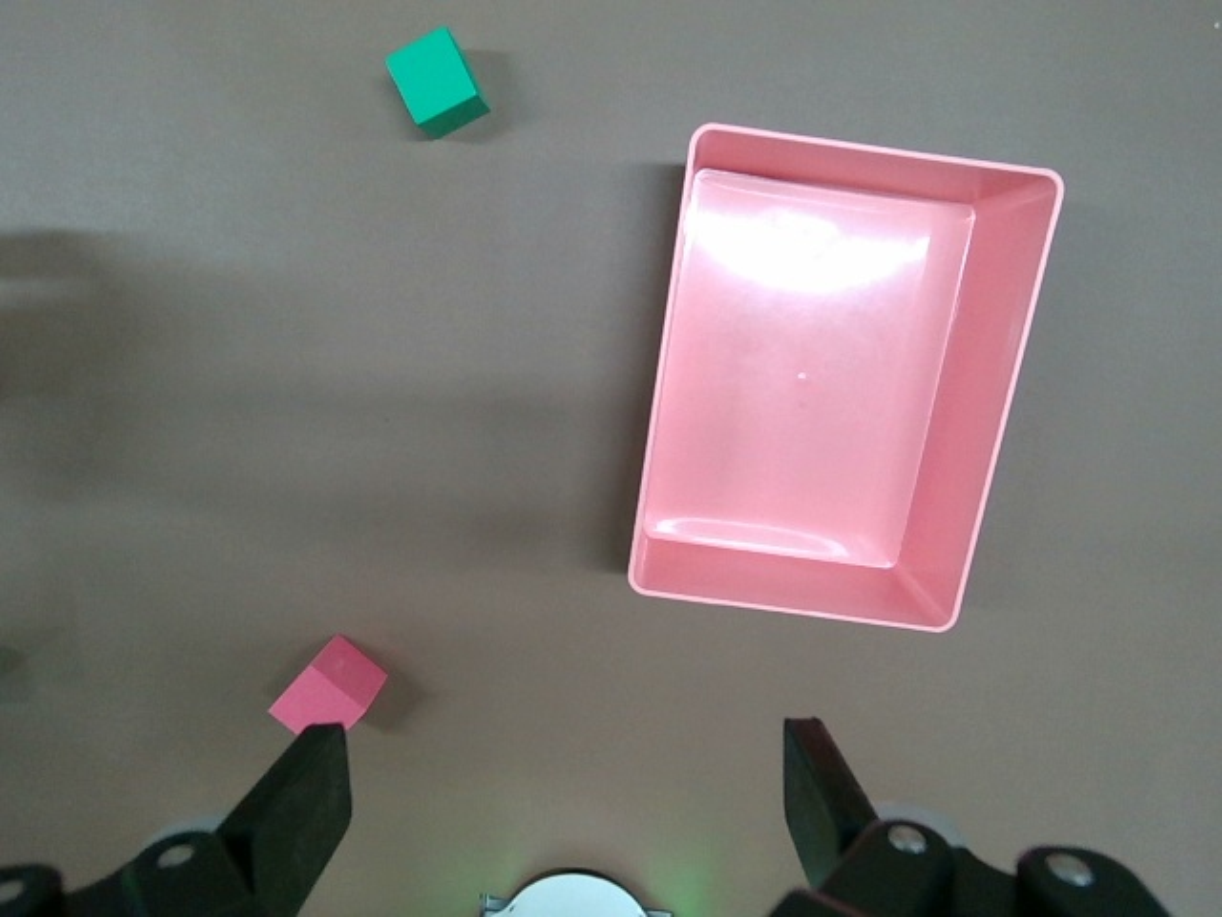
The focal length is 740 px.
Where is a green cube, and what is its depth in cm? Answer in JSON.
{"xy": [430, 71], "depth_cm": 51.2}
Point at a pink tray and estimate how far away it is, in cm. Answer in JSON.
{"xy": [854, 285], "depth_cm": 58.0}
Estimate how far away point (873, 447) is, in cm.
60.9
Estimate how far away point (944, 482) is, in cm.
57.2
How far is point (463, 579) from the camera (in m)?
0.649
